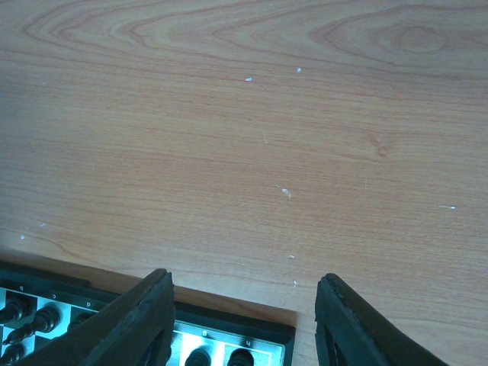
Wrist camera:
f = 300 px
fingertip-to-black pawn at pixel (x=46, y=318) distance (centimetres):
21.6
